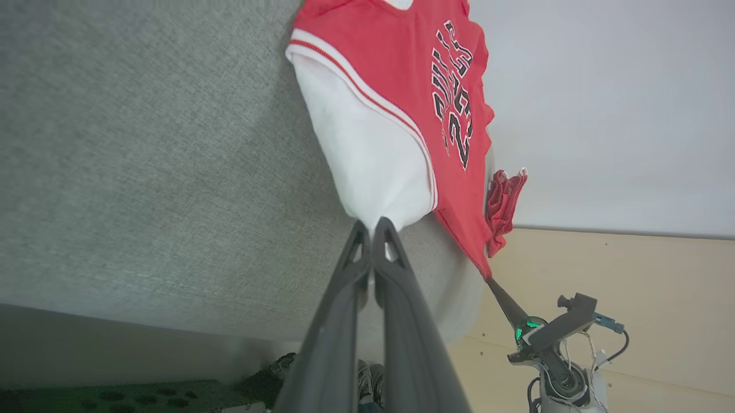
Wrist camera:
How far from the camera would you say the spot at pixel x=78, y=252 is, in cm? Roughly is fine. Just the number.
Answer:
10
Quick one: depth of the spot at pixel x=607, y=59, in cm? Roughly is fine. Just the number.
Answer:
55
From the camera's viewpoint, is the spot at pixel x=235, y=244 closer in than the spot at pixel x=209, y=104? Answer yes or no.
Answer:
No
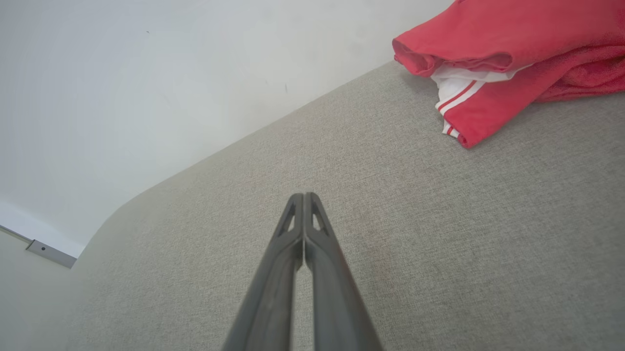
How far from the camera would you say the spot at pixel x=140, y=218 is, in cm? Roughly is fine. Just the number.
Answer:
43
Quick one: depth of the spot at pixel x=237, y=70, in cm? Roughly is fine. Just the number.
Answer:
53
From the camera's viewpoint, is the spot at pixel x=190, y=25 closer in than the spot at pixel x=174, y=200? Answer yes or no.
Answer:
No
